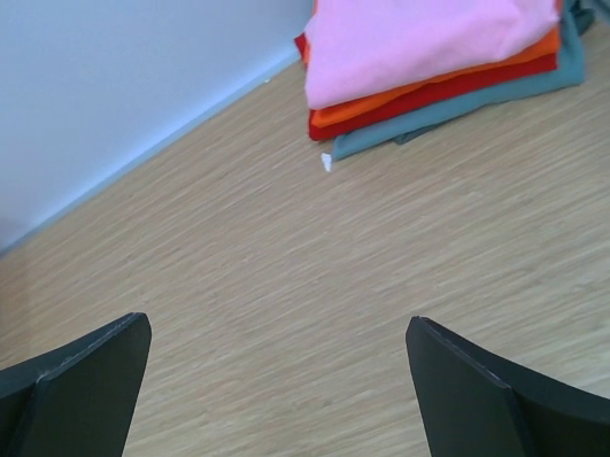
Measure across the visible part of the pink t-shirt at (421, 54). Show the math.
Physical size ≈ 18.6 cm
Edges: (310, 54), (514, 54)
Size in the image = 514 - 310 = 204 px
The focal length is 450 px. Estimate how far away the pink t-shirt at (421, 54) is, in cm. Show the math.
Distance from the camera = focal length * physical size / size in the image = 450 * 18.6 / 204 = 41.0 cm
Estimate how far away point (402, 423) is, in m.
0.388
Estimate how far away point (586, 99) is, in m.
0.413
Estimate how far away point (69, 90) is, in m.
0.612
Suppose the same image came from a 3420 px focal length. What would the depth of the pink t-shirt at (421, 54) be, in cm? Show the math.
Distance from the camera = focal length * physical size / size in the image = 3420 * 18.6 / 204 = 311.8 cm
